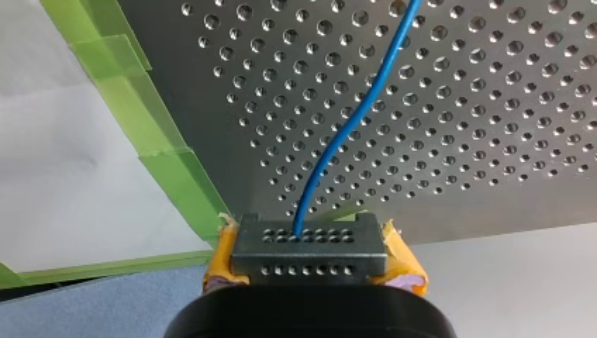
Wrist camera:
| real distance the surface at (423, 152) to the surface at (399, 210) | 2.6 inches. |
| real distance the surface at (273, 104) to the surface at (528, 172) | 7.6 inches. |
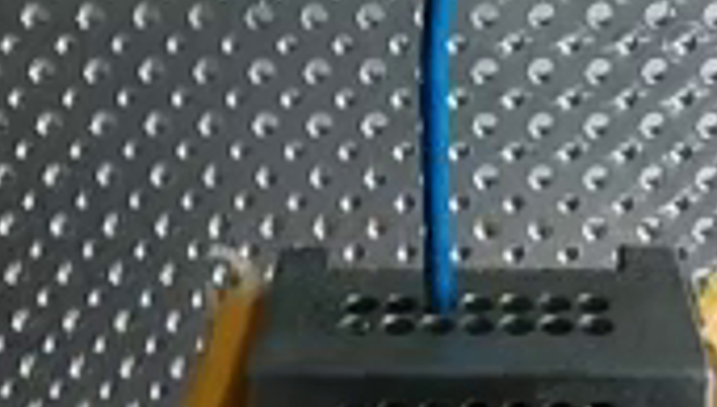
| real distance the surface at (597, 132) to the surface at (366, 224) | 3.6 inches. |
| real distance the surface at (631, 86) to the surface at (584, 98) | 0.7 inches. |
